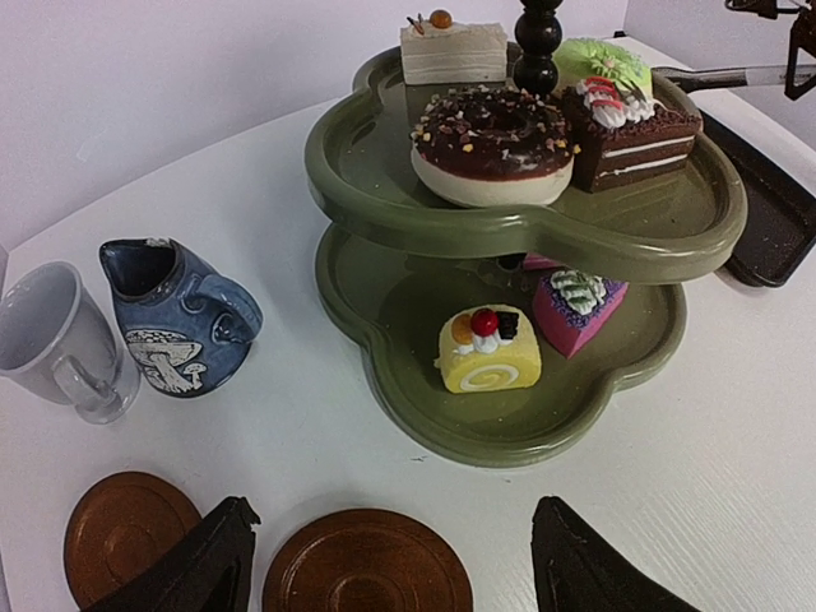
Assuming grippers parked at each side edge of the image and the closer one picks things up, will the left gripper pick up the pink cake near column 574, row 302?
[A] no
[B] yes
=> A
If a rail moved the gripper sideways until it reached the pink cake, would it carry the gripper left or right in the camera image?
[A] left
[B] right
=> B
